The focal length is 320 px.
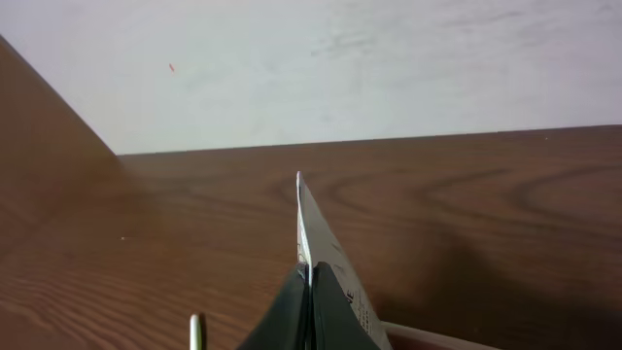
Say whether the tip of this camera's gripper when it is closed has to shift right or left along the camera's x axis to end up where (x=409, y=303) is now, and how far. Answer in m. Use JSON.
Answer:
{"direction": "right", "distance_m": 0.088}

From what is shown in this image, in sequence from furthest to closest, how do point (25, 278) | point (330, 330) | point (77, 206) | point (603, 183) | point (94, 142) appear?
1. point (94, 142)
2. point (77, 206)
3. point (25, 278)
4. point (603, 183)
5. point (330, 330)

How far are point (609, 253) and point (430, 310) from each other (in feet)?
0.48

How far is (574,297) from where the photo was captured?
235 mm

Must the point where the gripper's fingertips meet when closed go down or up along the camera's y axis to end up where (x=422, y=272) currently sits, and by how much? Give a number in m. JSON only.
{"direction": "down", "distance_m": 0.056}

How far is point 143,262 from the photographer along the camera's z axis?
434 millimetres

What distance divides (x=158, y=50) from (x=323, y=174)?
0.31m

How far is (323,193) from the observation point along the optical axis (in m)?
0.41

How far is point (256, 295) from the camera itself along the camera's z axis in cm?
33.4

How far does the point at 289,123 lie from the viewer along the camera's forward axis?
1.605 feet

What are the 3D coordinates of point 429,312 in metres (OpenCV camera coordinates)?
(0.101, 0.116, 0.262)

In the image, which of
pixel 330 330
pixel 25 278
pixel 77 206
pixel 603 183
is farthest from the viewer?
pixel 77 206

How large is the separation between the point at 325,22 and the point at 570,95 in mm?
271

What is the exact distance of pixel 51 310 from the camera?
0.43 meters

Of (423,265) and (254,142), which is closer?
(423,265)

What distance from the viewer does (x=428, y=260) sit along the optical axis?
0.973 ft

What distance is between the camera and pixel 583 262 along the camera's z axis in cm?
25.0

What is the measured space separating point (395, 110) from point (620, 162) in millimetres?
227

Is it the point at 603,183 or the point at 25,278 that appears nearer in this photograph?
the point at 603,183

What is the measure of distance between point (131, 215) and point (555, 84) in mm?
616

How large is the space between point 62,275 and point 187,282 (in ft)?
0.82

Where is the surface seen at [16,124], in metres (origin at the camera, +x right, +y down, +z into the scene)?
(-0.570, -0.095, 0.610)

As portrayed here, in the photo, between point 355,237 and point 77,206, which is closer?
point 355,237

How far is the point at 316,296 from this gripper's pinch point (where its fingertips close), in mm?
25

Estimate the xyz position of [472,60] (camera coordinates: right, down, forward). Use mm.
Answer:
(175, -120, 332)

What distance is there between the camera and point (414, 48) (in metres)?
0.34

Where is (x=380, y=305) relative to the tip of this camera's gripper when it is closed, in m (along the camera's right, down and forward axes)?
(0.065, 0.083, 0.186)
